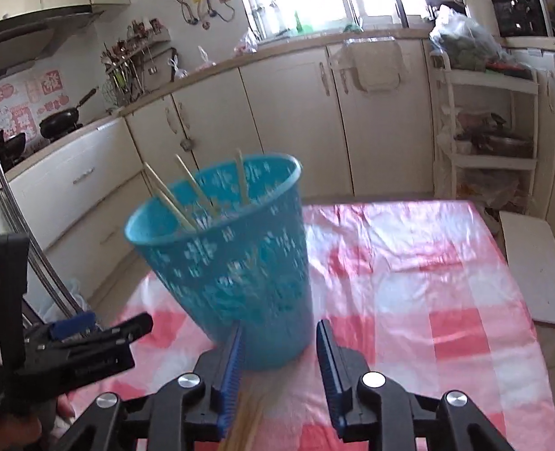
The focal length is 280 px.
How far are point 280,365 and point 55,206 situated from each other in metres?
1.169

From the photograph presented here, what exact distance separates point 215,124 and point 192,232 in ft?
3.862

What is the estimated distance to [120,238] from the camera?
1279 millimetres

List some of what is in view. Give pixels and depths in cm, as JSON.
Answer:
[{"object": "white rack", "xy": [489, 140], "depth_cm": 67.2}]

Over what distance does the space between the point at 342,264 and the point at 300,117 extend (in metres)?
0.903

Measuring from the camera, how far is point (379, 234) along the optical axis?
0.354 m

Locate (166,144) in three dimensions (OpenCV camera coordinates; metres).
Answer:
(-0.563, -0.431, 1.304)

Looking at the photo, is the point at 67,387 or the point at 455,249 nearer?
the point at 67,387

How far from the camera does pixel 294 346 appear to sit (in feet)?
0.726

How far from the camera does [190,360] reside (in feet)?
0.828

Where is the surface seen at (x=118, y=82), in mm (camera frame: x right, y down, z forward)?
(-1093, -1042, 1513)

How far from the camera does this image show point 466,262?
0.266m

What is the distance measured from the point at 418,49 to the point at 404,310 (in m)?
1.007

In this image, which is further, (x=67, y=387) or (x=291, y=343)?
(x=291, y=343)

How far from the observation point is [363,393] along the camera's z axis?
0.227ft

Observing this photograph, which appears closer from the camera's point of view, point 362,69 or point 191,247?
point 191,247

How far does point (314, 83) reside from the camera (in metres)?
0.983

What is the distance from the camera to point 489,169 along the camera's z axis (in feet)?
2.654
